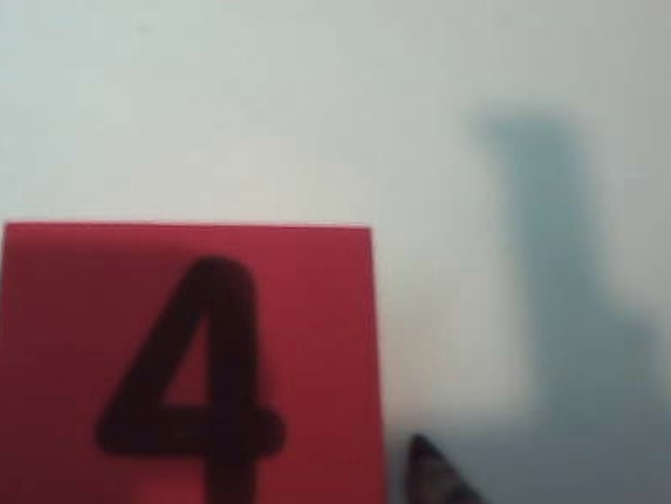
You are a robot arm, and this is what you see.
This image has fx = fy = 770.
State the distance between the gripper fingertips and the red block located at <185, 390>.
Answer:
Around 0.9 cm.
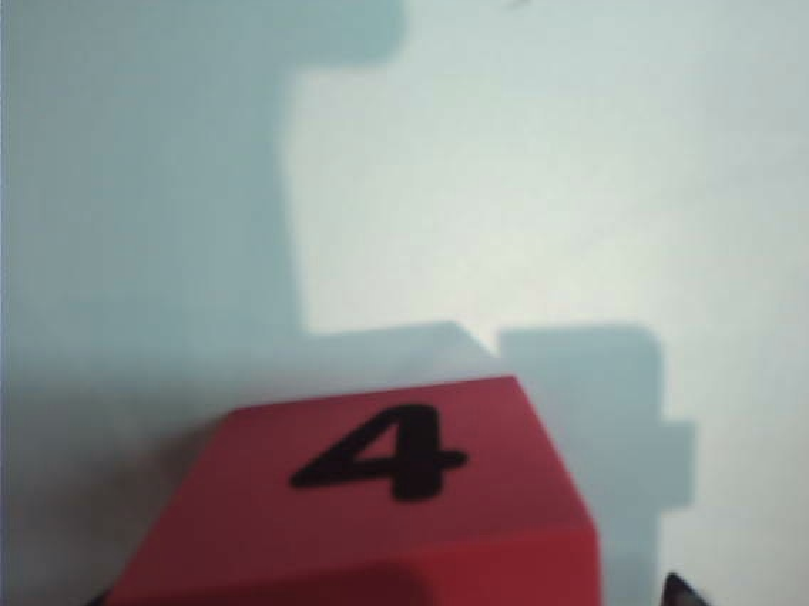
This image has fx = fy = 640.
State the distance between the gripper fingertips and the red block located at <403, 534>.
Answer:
Around 2.8 cm.
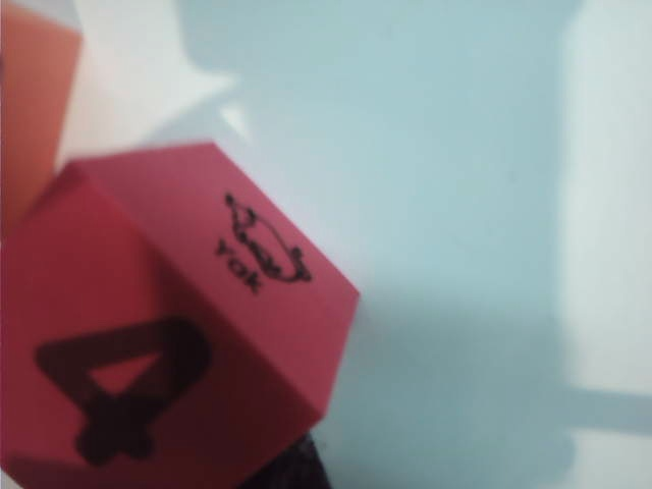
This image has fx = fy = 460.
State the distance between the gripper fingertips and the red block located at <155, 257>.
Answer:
Around 5.0 cm.
